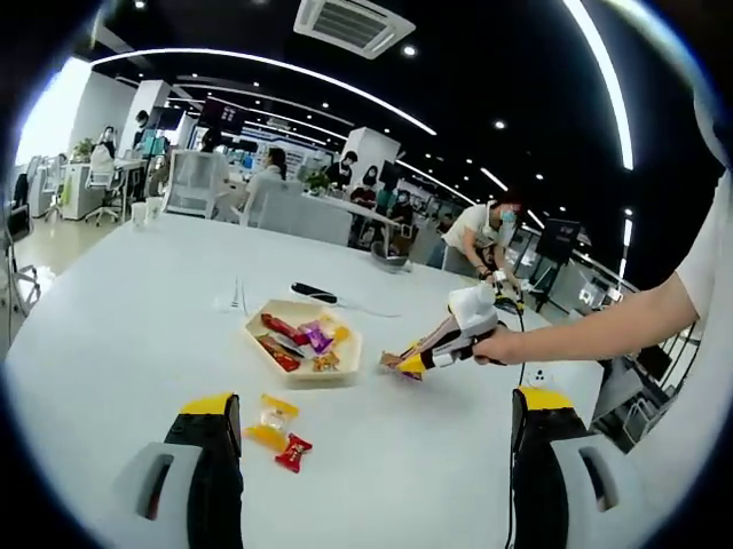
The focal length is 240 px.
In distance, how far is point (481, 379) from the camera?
1.694 feet

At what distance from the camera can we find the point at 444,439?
0.318 m

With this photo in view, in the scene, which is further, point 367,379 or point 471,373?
point 471,373

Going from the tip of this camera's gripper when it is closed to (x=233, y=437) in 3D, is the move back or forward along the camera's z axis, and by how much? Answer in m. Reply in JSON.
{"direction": "back", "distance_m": 0.052}

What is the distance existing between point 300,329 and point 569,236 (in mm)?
1939

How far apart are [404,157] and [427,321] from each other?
5487mm

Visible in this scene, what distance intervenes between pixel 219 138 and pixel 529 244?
5.864 m

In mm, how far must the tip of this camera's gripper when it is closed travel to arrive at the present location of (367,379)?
303

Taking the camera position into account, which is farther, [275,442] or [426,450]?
[426,450]

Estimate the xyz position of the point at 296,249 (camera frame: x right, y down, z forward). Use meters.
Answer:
(-0.285, -0.119, 0.873)

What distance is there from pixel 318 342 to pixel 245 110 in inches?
115.43

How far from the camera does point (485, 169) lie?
4.487 m

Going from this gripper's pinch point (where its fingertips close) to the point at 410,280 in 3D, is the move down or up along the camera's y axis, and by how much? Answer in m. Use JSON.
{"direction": "up", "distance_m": 0.055}

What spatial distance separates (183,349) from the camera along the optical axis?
0.280 m

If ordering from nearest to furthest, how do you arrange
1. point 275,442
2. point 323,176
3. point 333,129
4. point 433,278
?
1. point 275,442
2. point 433,278
3. point 323,176
4. point 333,129

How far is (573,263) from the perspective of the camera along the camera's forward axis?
15.108ft

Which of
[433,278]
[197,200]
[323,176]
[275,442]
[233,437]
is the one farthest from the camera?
[323,176]

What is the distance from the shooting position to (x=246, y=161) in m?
4.927

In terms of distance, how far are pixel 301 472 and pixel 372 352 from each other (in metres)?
0.298

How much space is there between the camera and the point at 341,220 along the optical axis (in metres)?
1.221

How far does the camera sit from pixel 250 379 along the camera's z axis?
0.988 feet

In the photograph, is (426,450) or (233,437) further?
(426,450)

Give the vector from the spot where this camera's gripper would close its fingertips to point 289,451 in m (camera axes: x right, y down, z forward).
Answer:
(-0.093, 0.144, 0.093)

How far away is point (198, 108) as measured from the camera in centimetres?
384.1

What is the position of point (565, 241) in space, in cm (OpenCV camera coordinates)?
(150.3, -31.1, 143.1)

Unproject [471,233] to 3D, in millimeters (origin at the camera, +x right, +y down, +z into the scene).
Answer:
(624, -302, 1419)

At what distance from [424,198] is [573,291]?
14.497ft
